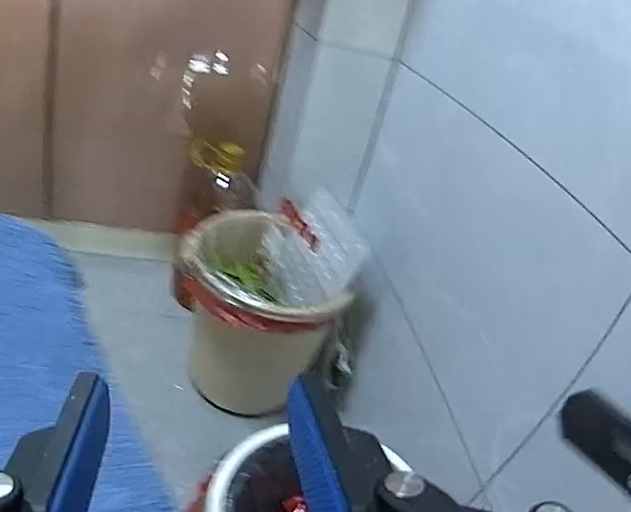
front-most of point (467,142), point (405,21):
point (467,142)
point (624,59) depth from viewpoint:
38.5 cm
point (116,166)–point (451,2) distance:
72.2 cm
